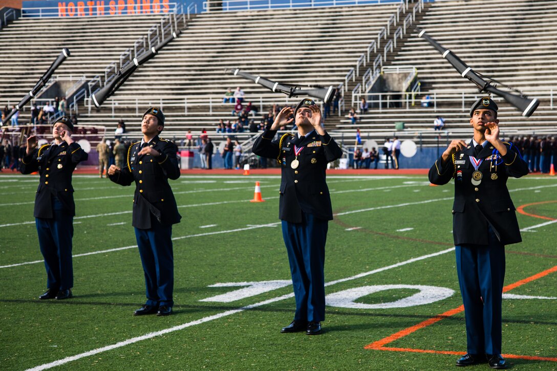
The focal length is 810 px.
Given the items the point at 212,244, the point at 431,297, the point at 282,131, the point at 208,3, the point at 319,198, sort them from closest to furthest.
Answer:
1. the point at 319,198
2. the point at 431,297
3. the point at 212,244
4. the point at 282,131
5. the point at 208,3

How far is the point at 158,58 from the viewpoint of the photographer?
48.2 m

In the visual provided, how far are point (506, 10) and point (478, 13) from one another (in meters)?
1.43

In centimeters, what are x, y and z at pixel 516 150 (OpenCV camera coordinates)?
(161, -24, 548)

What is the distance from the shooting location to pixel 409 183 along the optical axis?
24.8 m

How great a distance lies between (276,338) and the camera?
249 inches

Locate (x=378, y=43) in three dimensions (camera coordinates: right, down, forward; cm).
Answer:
(530, -758, 4331)

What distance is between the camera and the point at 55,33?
52250mm

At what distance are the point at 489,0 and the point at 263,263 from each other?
129 feet

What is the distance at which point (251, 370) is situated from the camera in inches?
215

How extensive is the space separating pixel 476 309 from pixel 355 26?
137 ft

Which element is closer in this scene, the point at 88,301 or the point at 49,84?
the point at 88,301

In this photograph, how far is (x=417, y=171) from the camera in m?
32.7

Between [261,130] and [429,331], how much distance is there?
30.3 m

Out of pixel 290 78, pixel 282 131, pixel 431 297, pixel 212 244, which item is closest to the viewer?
pixel 431 297

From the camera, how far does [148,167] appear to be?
731 centimetres

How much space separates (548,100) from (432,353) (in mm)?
33028

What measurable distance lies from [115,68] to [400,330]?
41.9m

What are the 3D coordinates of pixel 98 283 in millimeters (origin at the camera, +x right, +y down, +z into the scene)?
(-1946, 1055, 8773)

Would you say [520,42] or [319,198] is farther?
[520,42]

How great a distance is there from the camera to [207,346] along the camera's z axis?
6086 millimetres

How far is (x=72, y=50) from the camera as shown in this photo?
4978 cm

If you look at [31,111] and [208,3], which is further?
[208,3]
